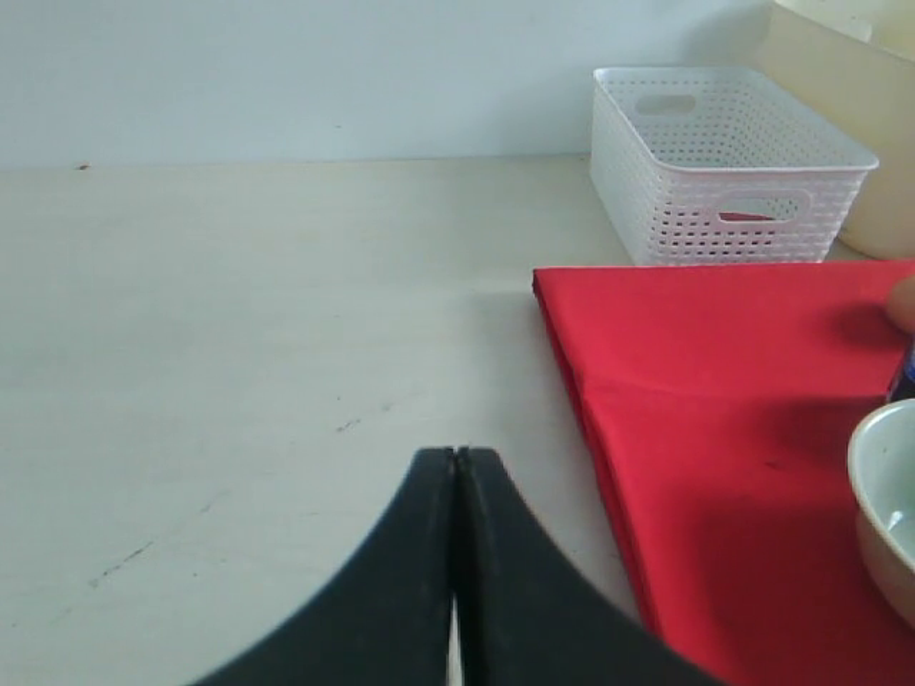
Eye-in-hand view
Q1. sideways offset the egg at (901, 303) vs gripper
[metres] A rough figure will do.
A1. 0.27 to the right

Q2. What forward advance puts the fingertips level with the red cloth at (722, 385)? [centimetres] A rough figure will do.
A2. 25

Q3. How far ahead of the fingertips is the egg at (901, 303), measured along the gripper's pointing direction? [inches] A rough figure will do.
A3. 12

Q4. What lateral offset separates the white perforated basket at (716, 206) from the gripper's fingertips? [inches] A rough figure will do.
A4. 7 to the right

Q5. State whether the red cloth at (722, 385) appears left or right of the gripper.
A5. right

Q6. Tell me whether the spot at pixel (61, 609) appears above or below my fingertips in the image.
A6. below

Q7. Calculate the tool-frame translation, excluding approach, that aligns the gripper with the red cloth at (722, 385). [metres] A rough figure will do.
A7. 0.15 to the right, 0.10 down

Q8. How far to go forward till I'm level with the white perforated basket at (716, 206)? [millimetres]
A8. 355

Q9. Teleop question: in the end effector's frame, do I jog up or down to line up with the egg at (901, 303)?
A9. down

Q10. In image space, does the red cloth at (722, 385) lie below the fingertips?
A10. no

